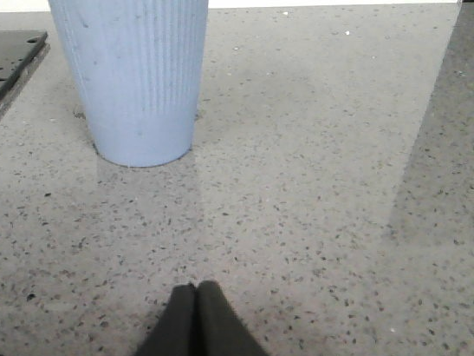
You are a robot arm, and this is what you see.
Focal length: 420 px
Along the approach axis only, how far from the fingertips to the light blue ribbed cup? Approximately 0.097 m
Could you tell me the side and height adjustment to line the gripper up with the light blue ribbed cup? Left by 0.028 m, then up by 0.066 m
